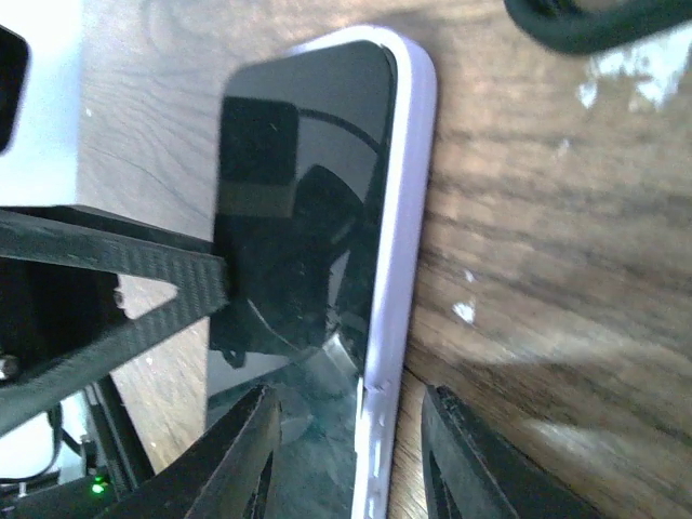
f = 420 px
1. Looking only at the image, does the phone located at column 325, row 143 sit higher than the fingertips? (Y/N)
Y
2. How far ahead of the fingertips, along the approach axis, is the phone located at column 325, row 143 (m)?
0.038
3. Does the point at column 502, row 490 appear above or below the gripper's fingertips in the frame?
below
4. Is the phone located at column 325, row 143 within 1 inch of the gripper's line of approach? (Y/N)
N
